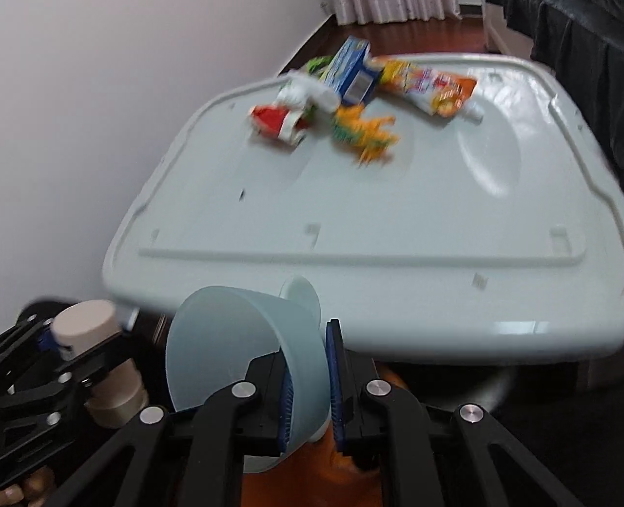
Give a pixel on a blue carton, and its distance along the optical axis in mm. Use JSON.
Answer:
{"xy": [351, 68], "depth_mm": 307}

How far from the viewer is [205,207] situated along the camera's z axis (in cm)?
35.0

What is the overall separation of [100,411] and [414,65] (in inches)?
18.67

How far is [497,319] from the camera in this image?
175 millimetres

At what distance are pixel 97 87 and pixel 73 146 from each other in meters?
0.156

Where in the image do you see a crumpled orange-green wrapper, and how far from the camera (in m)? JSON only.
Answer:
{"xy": [363, 131], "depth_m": 0.290}

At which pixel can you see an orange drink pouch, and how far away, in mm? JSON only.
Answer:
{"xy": [427, 87], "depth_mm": 299}

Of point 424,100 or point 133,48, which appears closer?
point 424,100

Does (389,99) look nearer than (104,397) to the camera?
No

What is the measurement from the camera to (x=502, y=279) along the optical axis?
0.190 m

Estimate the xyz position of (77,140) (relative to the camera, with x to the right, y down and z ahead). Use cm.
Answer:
(-51.5, -25.1, 47.4)

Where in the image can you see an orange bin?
[310, 497]

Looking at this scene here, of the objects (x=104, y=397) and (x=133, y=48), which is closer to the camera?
(x=104, y=397)

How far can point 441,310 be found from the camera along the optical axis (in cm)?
19.5

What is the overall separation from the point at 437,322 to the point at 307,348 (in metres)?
0.128

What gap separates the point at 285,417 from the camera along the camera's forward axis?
70mm

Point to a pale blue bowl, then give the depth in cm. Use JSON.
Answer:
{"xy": [232, 350], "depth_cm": 12.7}

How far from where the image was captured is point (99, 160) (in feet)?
1.767

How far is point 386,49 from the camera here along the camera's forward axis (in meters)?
1.228

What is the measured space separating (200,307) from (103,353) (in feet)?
0.230

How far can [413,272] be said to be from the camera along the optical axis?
0.219m

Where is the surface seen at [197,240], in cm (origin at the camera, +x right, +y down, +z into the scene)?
(-12.9, -1.5, 32.1)
